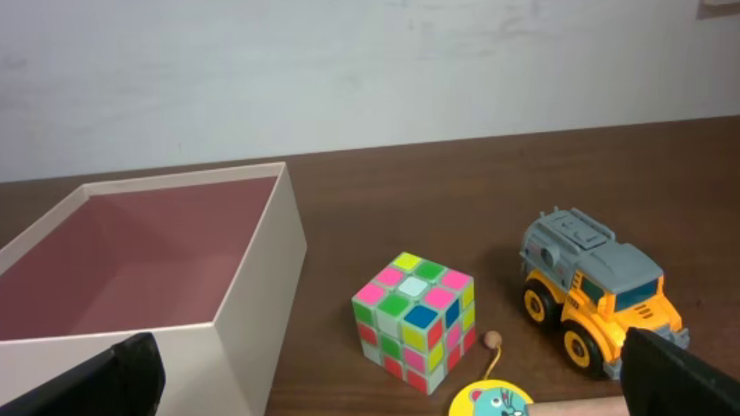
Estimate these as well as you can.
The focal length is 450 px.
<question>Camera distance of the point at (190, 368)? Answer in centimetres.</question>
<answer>about 24.3 centimetres</answer>
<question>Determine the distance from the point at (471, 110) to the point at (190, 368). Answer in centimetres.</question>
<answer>about 46.2 centimetres</answer>
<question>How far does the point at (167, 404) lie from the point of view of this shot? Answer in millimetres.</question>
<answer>about 261 millimetres</answer>
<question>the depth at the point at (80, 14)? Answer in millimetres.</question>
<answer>about 560 millimetres</answer>
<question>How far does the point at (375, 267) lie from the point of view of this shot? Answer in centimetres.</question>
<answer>about 39.8 centimetres</answer>
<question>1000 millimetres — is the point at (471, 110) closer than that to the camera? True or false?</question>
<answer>true</answer>
